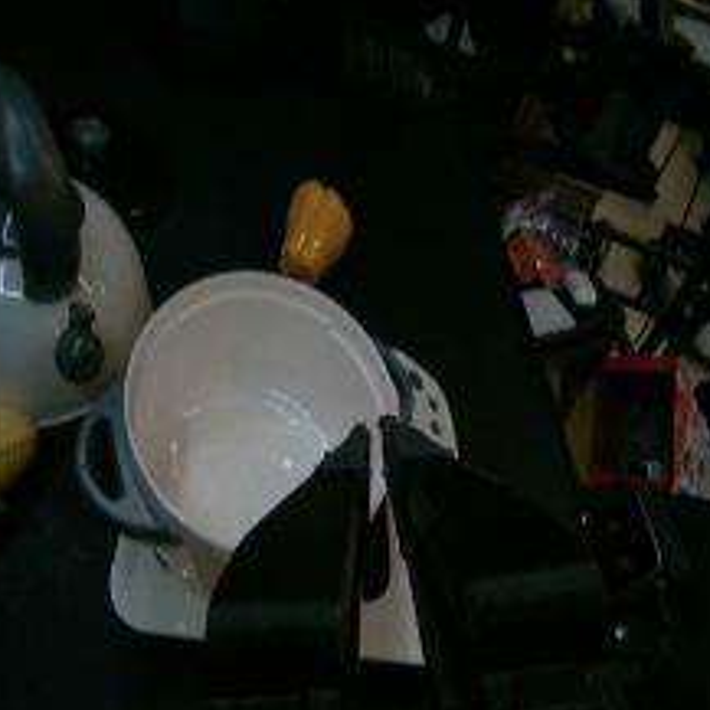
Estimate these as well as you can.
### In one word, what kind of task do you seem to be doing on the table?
Cooking

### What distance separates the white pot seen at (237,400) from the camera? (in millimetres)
approximately 270 mm

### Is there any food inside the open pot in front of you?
No, the open pot is empty.

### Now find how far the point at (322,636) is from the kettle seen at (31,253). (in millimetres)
approximately 223 mm

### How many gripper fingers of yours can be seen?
Two fingers

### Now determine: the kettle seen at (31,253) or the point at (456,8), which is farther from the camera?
the point at (456,8)

